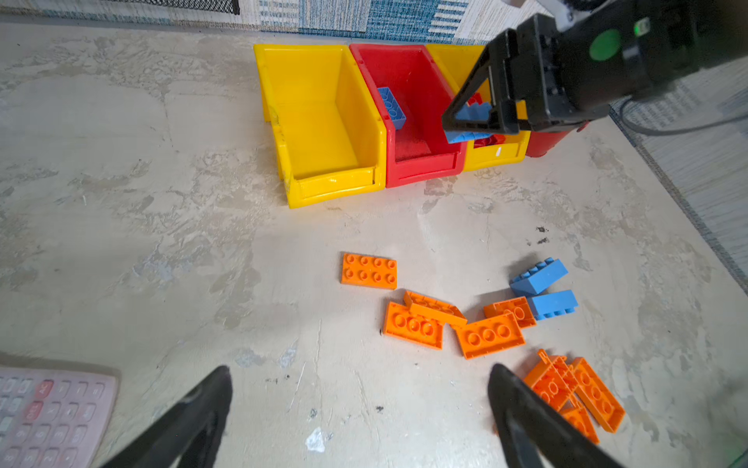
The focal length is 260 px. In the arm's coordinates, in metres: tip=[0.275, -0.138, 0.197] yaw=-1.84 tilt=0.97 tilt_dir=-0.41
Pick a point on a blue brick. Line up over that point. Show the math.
Blue brick: pixel (536, 280)
Where the gripper would land: (316, 375)
Error right in the picture ≈ 0.255 m
Error up in the picture ≈ 0.093 m
Picture right, in the arm's axes = (cos(yaw), sin(yaw)) = (cos(-1.84), sin(-1.84)) = (-0.266, -0.964)
Picture up, in the arm's axes = (-sin(yaw), cos(yaw)) = (0.964, -0.266)
Move = error right × picture right + error up × picture up = 0.255 × (-0.266, -0.964) + 0.093 × (0.964, -0.266) = (0.022, -0.271) m
New position = tip + move = (0.275, -0.138) + (0.022, -0.271) = (0.297, -0.409) m
Length of the move = √(0.022² + (-0.271)²) = 0.272 m
Lined up before the move (within 0.02 m)? 0.272 ≥ 0.02, so no
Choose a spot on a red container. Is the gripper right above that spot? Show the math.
Red container: pixel (398, 67)
Where the gripper would land: (316, 375)
Error right in the picture ≈ 0.090 m
Error up in the picture ≈ 0.378 m
Picture right, in the arm's axes = (cos(yaw), sin(yaw)) = (cos(-1.84), sin(-1.84)) = (-0.266, -0.964)
Picture up, in the arm's axes = (-sin(yaw), cos(yaw)) = (0.964, -0.266)
Move = error right × picture right + error up × picture up = 0.090 × (-0.266, -0.964) + 0.378 × (0.964, -0.266) = (0.340, -0.187) m
New position = tip + move = (0.275, -0.138) + (0.340, -0.187) = (0.615, -0.325) m
Length of the move = √(0.340² + (-0.187)²) = 0.388 m
Lined up (within 0.02 m)? 0.388 ≥ 0.02, so no
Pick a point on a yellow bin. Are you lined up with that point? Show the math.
Yellow bin: pixel (320, 111)
Where the gripper would land: (316, 375)
Error right in the picture ≈ -0.017 m
Error up in the picture ≈ 0.322 m
Picture right, in the arm's axes = (cos(yaw), sin(yaw)) = (cos(-1.84), sin(-1.84)) = (-0.266, -0.964)
Picture up, in the arm's axes = (-sin(yaw), cos(yaw)) = (0.964, -0.266)
Move = error right × picture right + error up × picture up = -0.017 × (-0.266, -0.964) + 0.322 × (0.964, -0.266) = (0.315, -0.069) m
New position = tip + move = (0.275, -0.138) + (0.315, -0.069) = (0.590, -0.207) m
Length of the move = √(0.315² + (-0.069)²) = 0.322 m
Lined up (within 0.02 m)? 0.322 ≥ 0.02, so no
